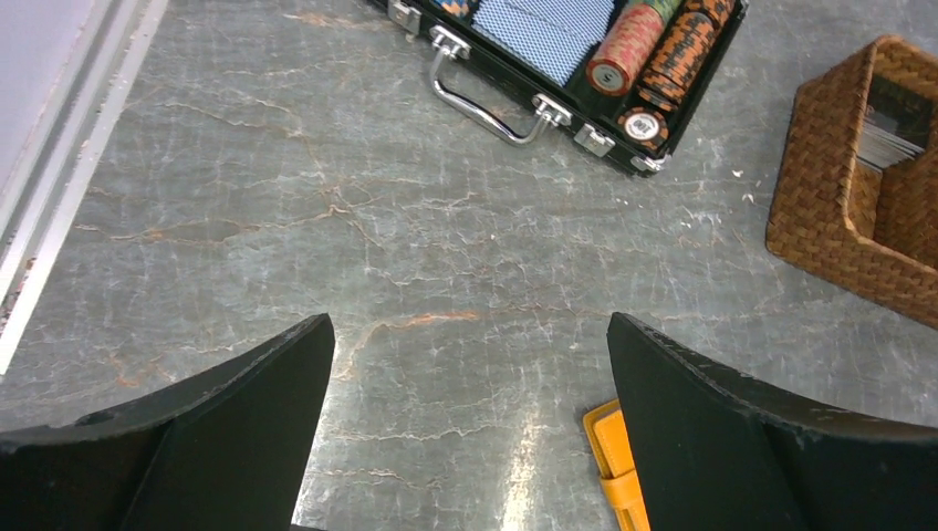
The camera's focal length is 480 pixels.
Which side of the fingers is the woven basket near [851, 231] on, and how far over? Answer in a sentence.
I'd say 28.0 centimeters to the right.
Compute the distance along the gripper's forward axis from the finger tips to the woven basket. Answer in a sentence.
It's 16.2 centimeters.
